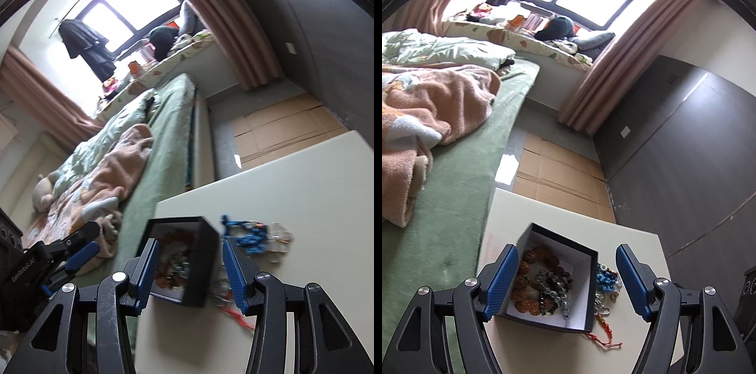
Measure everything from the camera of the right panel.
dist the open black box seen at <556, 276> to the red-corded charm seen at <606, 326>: 13 cm
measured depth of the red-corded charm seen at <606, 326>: 21 cm
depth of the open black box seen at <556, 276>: 21 cm
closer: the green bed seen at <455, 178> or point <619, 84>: The green bed seen at <455, 178>
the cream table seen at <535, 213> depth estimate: 30 cm
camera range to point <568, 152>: 140 cm
